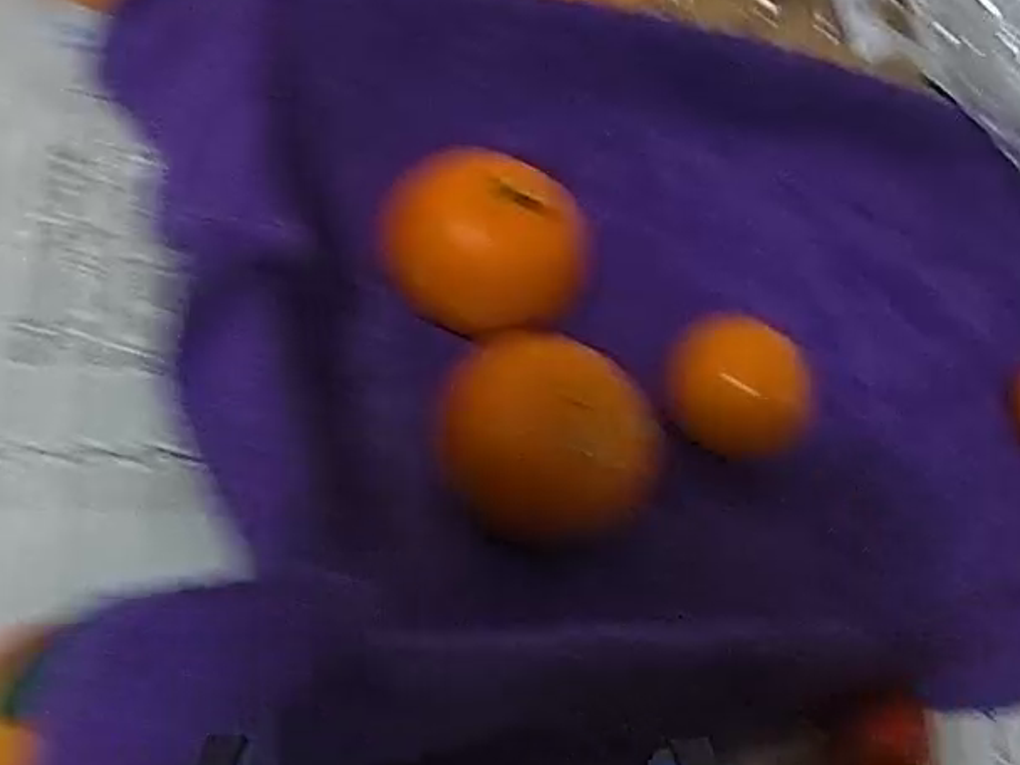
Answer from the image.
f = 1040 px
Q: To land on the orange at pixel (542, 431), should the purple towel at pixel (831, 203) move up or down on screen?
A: down
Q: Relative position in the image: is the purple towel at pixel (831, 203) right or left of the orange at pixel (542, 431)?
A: right
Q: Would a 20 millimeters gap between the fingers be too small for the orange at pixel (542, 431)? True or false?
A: true
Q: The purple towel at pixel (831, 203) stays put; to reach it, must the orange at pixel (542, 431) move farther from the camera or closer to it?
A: farther
